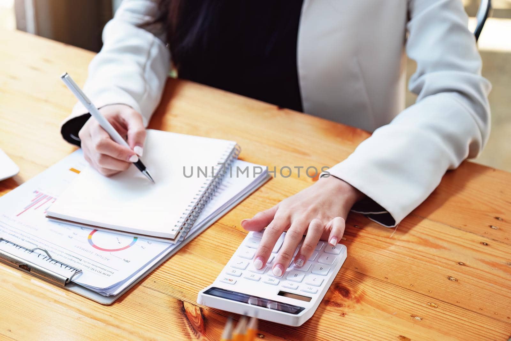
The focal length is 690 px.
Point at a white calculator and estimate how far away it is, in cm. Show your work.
Position in the image: (271, 287)
Endpoints: (198, 296), (339, 269)
Apparent size = sqrt((339 - 198)**2 + (296 - 269)**2) = 144 px
Actual size ~ 13.0 cm
Distance from the camera = focal length * actual size / apparent size = 690 * 13.0 / 144 = 62.3 cm
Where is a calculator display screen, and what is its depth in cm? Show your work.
Position in the image: (254, 300)
Endpoints: (206, 290), (303, 310)
Apparent size = sqrt((303 - 206)**2 + (310 - 290)**2) = 99 px
Actual size ~ 8.6 cm
Distance from the camera = focal length * actual size / apparent size = 690 * 8.6 / 99 = 59.9 cm
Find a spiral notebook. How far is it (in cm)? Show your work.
Position in the image: (145, 198)
Endpoints: (50, 218), (239, 151)
Apparent size = sqrt((239 - 50)**2 + (218 - 151)**2) = 201 px
Actual size ~ 21.2 cm
Distance from the camera = focal length * actual size / apparent size = 690 * 21.2 / 201 = 72.8 cm
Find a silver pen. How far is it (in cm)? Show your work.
Position in the image: (101, 120)
Endpoints: (62, 74), (153, 182)
Apparent size = sqrt((153 - 62)**2 + (182 - 74)**2) = 141 px
Actual size ~ 15.4 cm
Distance from the camera = focal length * actual size / apparent size = 690 * 15.4 / 141 = 75.4 cm
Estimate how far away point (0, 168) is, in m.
0.762
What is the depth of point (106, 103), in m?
0.840
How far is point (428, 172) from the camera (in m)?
0.758
